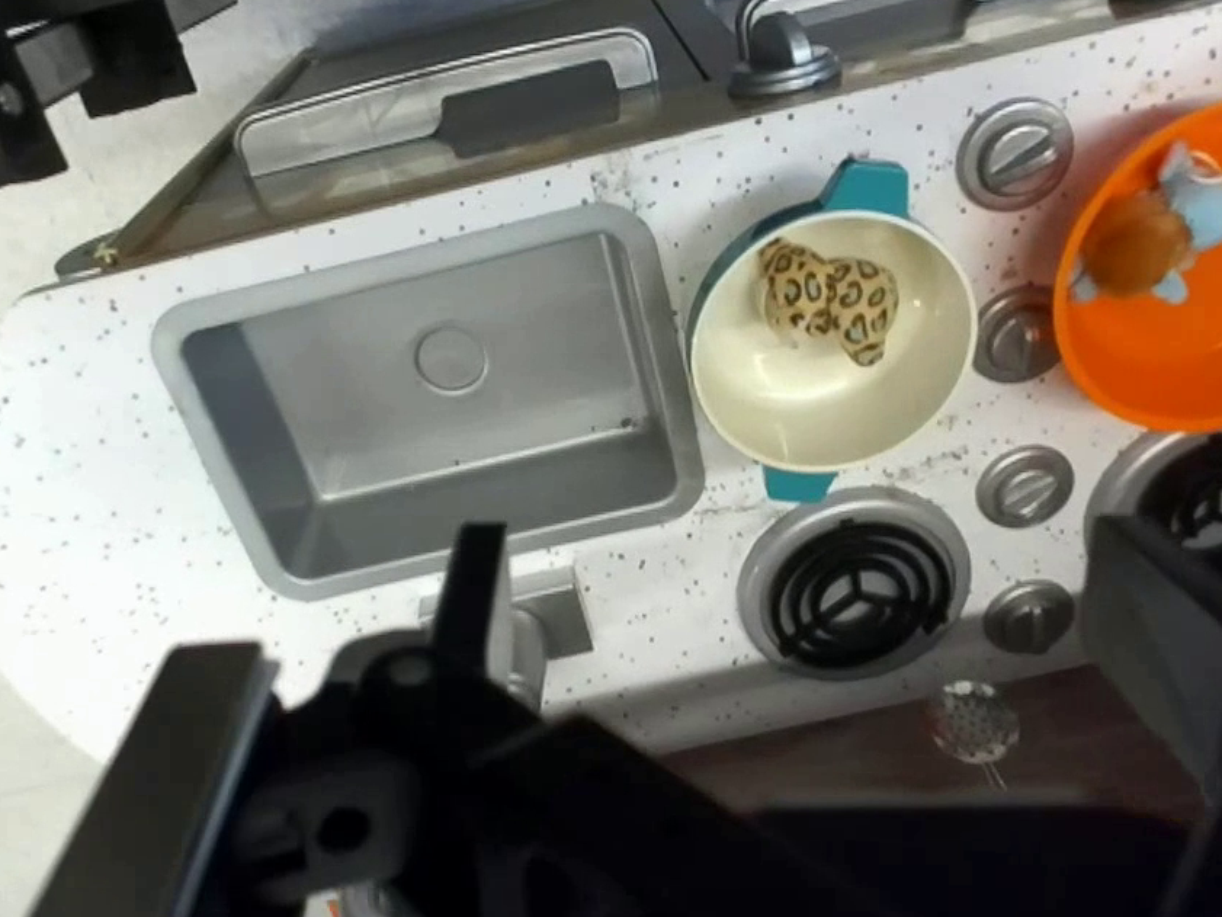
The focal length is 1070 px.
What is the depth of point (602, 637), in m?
0.620
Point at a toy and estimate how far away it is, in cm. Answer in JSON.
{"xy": [836, 298], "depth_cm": 45.0}
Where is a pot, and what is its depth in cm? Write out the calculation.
Pixel: (812, 423)
Edges: (700, 406), (958, 264)
Span in pixels = √((958 - 700)² + (406 - 264)²) = 294 px
Real span ≈ 12.1 cm
Distance from the camera = focal length · real span / span in pixels = 1070 · 12.1 / 294 = 44.0 cm
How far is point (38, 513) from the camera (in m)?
0.563
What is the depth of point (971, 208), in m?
0.500
